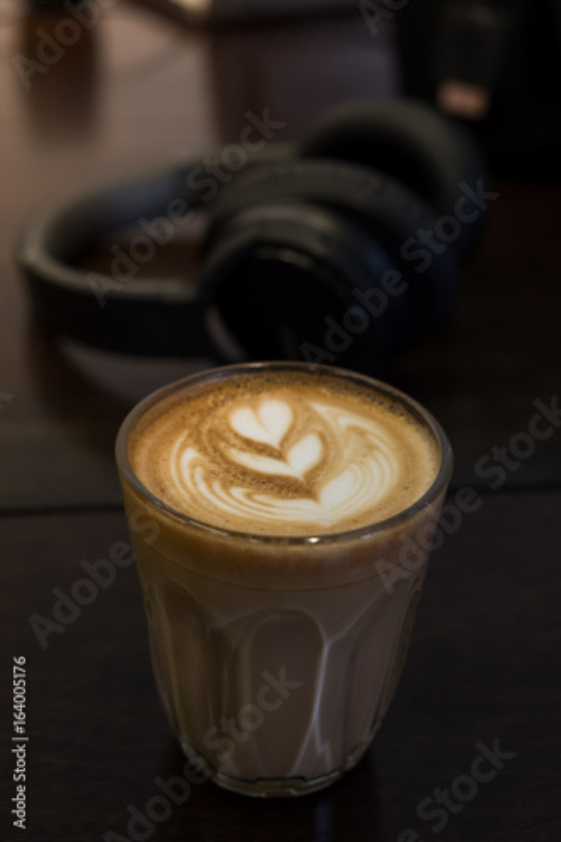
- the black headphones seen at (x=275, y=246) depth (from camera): 58.1 centimetres
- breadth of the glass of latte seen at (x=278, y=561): 7.5 centimetres
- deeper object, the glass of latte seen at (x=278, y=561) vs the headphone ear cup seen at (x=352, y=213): the headphone ear cup
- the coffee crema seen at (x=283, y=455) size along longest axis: 8.2 centimetres
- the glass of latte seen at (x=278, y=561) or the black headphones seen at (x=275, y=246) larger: the black headphones
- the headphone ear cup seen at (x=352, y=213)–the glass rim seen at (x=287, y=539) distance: 20.5 centimetres
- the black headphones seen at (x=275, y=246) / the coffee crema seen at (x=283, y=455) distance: 12.6 centimetres
